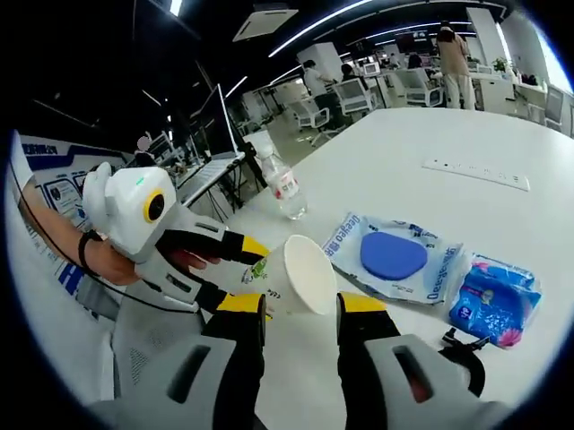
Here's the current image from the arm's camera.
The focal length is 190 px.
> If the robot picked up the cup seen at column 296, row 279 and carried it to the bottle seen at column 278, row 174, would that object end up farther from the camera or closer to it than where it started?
farther
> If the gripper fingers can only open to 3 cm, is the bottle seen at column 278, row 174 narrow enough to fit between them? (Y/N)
N
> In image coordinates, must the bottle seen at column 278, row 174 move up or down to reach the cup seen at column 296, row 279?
down
